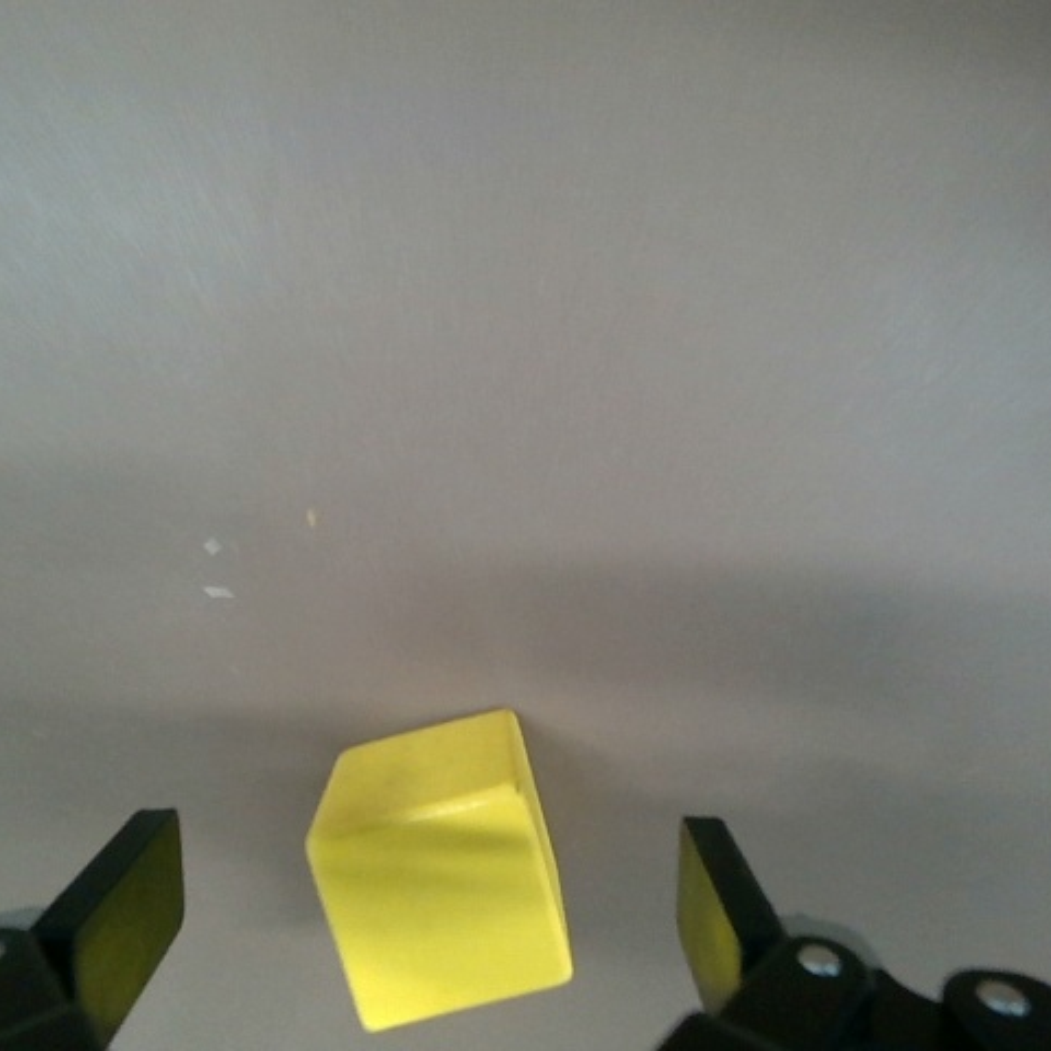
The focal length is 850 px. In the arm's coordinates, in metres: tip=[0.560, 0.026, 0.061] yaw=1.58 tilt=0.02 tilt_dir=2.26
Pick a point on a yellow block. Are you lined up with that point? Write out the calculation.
Yellow block: at (439, 865)
Where the gripper would land: (441, 800)
Offset right in the image ≈ -0.001 m
Offset up in the image ≈ -0.013 m
Image right, in the arm's axes = (cos(yaw), sin(yaw)) = (cos(1.58), sin(1.58)) = (-0.009, 1.000)
Image up, in the arm's axes = (-sin(yaw), cos(yaw)) = (-1.000, -0.009)
Move = offset right · image right + offset up · image up = -0.001 · (-0.009, 1.000) + (-0.013) · (-1.000, -0.009) = (0.013, -0.001) m
Goal = tip + move = (0.560, 0.026) + (0.013, -0.001) = (0.573, 0.025) m
Distance to move = √(0.013² + (-0.001)²) = 0.013 m
Lined up (within 0.02 m)? 0.013 < 0.02, so yes
